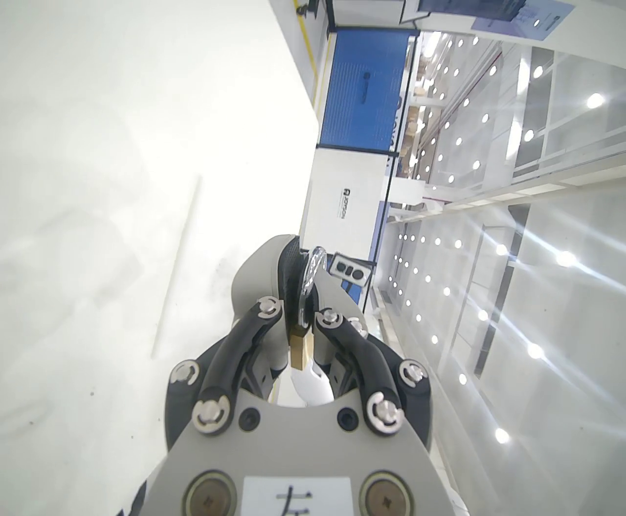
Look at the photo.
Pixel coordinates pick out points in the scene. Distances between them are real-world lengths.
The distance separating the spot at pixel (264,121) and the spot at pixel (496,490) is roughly 5314 millimeters.
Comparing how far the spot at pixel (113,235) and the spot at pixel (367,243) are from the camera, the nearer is the spot at pixel (113,235).
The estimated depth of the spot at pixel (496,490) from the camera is 2984 millimeters.
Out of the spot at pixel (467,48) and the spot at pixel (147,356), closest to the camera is the spot at pixel (147,356).
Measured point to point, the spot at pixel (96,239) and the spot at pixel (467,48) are 7275 millimeters apart.
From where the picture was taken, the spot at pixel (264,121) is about 347 millimeters away.
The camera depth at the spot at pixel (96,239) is 153 millimeters.
